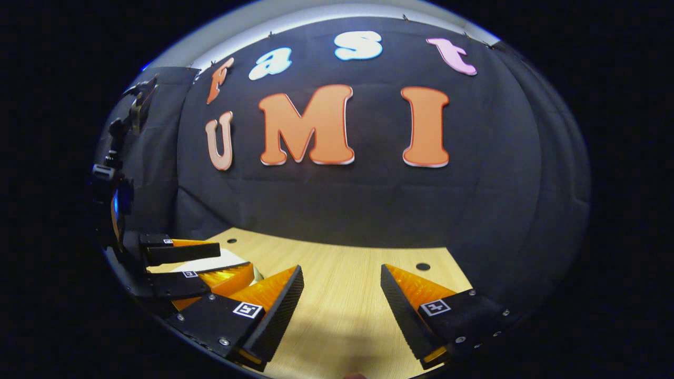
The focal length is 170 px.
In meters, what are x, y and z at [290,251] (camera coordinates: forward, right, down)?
(0.624, -0.196, 0.258)

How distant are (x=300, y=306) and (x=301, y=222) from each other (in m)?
0.379

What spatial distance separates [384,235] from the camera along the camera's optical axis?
596 millimetres

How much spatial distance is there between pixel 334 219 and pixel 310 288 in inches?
11.68

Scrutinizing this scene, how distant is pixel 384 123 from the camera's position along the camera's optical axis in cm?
46.6

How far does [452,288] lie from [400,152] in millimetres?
508

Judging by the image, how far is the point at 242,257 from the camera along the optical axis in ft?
1.812

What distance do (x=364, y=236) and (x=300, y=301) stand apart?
355 mm

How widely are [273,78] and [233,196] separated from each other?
0.629 meters

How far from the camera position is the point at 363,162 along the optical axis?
0.522 metres

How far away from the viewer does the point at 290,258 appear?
57.1cm

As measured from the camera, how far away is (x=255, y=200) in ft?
2.214

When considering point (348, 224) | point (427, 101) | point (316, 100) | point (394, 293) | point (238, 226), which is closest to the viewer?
point (394, 293)

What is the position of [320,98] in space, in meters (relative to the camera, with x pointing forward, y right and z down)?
(0.477, -0.061, -0.363)

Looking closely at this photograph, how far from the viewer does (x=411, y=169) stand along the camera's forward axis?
1.618 feet

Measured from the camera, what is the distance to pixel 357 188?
0.556 metres

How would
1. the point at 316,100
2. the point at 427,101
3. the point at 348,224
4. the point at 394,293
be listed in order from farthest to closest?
the point at 348,224, the point at 316,100, the point at 427,101, the point at 394,293

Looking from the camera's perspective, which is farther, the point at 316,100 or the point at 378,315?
the point at 316,100

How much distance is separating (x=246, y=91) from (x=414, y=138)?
2.341ft

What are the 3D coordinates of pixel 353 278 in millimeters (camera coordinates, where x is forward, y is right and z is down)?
(462, 44, 294)

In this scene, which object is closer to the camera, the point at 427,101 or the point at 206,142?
the point at 427,101

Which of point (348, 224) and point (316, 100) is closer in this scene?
point (316, 100)

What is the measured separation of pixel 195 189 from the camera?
2.538 ft
